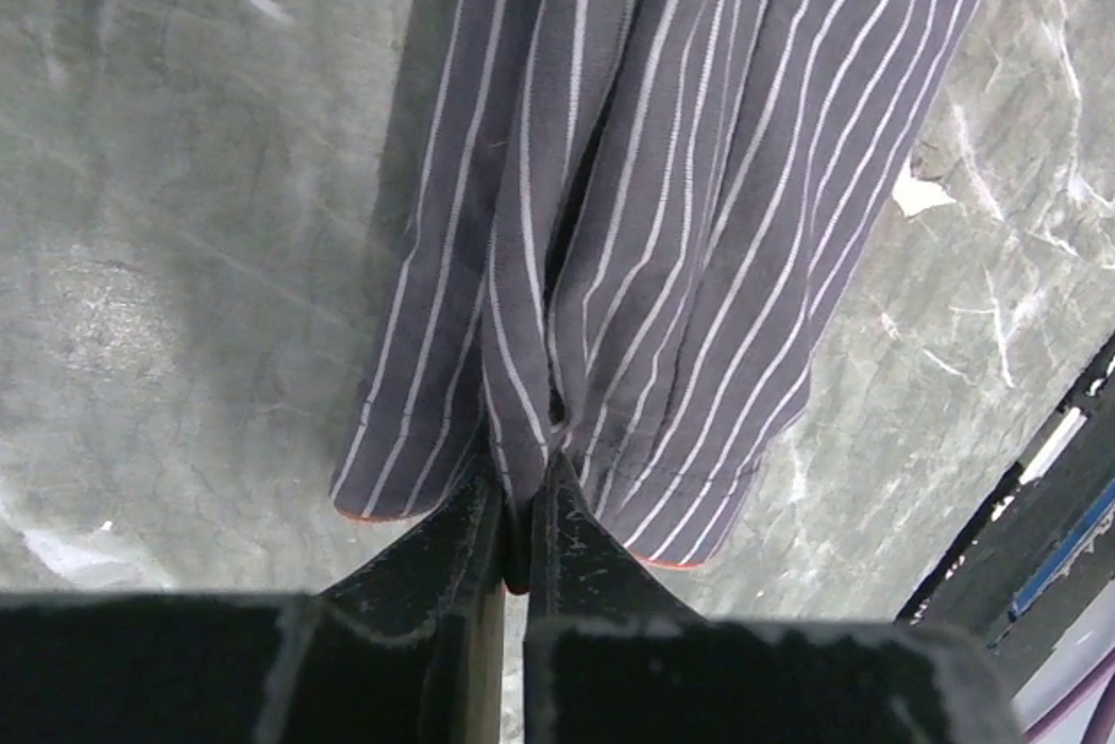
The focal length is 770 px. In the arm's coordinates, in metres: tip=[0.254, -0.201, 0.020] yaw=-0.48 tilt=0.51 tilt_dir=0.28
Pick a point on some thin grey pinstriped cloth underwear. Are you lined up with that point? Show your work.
Thin grey pinstriped cloth underwear: at (690, 89)
Spot straight below the gripper: (507, 430)
Offset right in the image ≈ 0.033 m
Offset up in the image ≈ 0.066 m
Image right, in the arm's axes = (cos(yaw), sin(yaw)) = (cos(-0.48), sin(-0.48)) = (0.887, -0.462)
Image up, in the arm's axes = (-sin(yaw), cos(yaw)) = (0.462, 0.887)
Move = offset right * image right + offset up * image up = 0.033 * (0.887, -0.462) + 0.066 * (0.462, 0.887) = (0.060, 0.043) m
New position = tip + move = (0.254, -0.201) + (0.060, 0.043) = (0.314, -0.158) m
Length of the move = sqrt(0.060^2 + 0.043^2) = 0.074 m
Lined up (within 0.02 m)? 0.074 >= 0.02, so no
